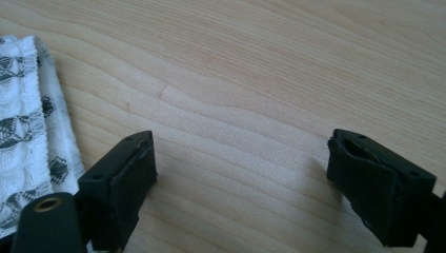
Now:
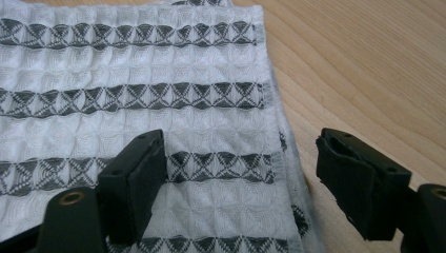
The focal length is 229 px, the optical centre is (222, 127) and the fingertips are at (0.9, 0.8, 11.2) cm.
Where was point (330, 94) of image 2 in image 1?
[137, 97]
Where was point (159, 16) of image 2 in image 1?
out of view
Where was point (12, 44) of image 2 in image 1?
out of view
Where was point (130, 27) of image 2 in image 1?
out of view
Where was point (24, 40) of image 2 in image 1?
out of view
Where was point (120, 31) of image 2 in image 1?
out of view
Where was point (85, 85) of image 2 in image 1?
out of view
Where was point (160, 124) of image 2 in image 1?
out of view
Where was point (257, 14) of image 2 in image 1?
[26, 45]
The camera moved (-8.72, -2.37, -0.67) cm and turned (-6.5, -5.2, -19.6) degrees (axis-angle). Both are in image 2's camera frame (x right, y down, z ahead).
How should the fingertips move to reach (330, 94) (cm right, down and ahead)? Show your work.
Same point in image 1: (137, 97)
Lens distortion: small
With the camera's turn undone = (137, 97) rotated by (6.5, 5.2, 19.6) degrees = (177, 48)
Shift in x = 177 - 330 = -153 px
Pixels from centre = 177 - 222 = -45 px
Depth = (focal length × move right - pixels from centre × move ahead) / shift = (229 × (-8.72) - (-45) × (-0.67)) / (-153) = (-1996.88 - 30.15) / (-153) = -2027.03 / (-153) = 13.2 cm
Right of the camera = (x - centre x) × depth / focal length = (330 - 222) × 13.2 / 229 = 6.2 cm
Down from the camera = (y - centre y) × depth / focal length = (94 - 127) × 13.2 / 229 = -1.9 cm
From the fingertips = (right, down, depth) - fingertips = (6.2, -1.9, 13.2) - (0.9, 0.8, 11.2) = (5.3, -2.7, 2.0) cm
Between the fingers? no
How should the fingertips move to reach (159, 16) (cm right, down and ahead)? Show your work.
Same point in image 1: out of view, so can't triangulate
Depth by eye ≈ 13.2 cm
Right of the camera = (x - centre x) × depth / focal length = (159 - 222) × 13.2 / 229 = -3.6 cm
Down from the camera = (y - centre y) × depth / focal length = (16 - 127) × 13.2 / 229 = -6.4 cm
From the fingertips = (right, down, depth) - fingertips = (-3.6, -6.4, 13.2) - (0.9, 0.8, 11.2) = (-4.5, -7.2, 2.0) cm
Between the fingers? no
